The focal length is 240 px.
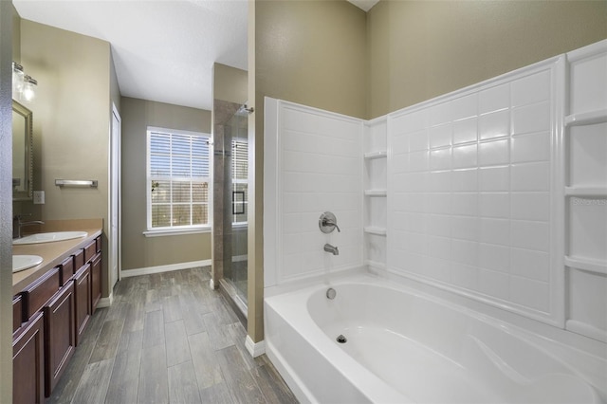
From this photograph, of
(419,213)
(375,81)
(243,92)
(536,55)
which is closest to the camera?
(536,55)

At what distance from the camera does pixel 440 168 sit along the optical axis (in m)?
1.67

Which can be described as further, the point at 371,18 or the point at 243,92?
the point at 243,92

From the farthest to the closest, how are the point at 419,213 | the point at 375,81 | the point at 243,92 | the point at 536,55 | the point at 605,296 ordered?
the point at 243,92, the point at 375,81, the point at 419,213, the point at 536,55, the point at 605,296

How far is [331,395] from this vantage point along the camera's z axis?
1.12 metres

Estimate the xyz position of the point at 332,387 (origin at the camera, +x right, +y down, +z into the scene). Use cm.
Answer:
(13, 86, 112)

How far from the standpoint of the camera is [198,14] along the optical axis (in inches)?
85.7

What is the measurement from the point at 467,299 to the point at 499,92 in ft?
4.12

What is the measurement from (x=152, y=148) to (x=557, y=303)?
15.4ft

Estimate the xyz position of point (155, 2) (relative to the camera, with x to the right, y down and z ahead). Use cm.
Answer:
(-125, -168, 203)

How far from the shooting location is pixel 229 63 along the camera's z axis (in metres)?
2.98

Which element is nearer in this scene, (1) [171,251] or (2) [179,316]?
(2) [179,316]

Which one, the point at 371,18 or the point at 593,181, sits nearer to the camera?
the point at 593,181

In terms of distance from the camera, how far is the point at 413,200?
6.05 ft

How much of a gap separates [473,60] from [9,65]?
2.07 metres

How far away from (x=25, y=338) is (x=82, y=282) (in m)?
0.96

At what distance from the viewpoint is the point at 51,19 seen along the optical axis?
7.32ft

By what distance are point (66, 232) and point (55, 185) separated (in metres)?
0.49

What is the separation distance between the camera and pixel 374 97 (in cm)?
218

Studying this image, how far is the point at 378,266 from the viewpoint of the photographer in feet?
7.02

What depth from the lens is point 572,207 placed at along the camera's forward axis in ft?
3.75

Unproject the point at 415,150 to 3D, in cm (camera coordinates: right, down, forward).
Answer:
(85, -39, 182)

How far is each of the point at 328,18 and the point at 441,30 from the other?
3.00 feet
